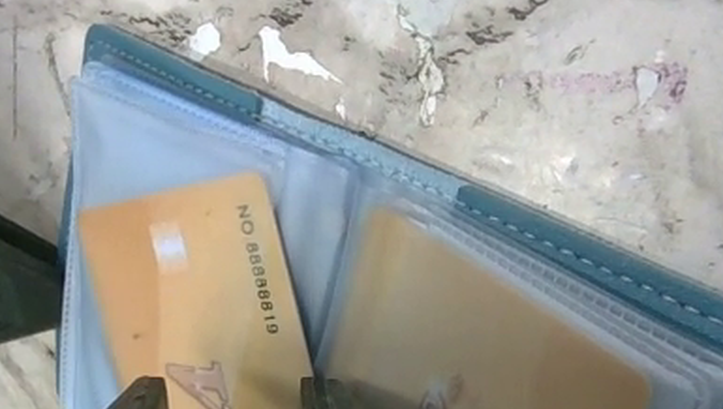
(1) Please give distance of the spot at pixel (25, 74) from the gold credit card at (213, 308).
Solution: about 9.5 cm
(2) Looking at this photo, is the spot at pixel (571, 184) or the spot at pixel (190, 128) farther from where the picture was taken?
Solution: the spot at pixel (190, 128)
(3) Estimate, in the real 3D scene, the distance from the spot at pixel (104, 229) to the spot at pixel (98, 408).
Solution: about 4.7 cm
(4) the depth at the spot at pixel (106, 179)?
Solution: about 16.8 cm
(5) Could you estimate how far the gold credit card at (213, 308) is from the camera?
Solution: about 15.6 cm
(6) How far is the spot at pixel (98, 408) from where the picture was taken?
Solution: about 18.5 cm
